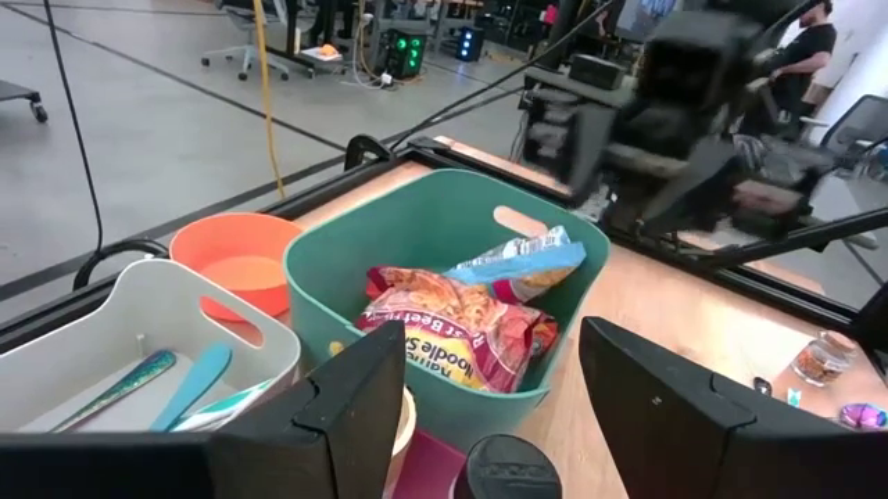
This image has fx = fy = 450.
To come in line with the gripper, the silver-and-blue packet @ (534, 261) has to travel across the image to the left.
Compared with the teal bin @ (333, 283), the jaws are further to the right in the image.
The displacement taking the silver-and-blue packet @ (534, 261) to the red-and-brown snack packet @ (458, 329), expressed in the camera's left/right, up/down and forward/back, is 2.4 inches to the left, 1.7 inches down and 2.6 inches back.
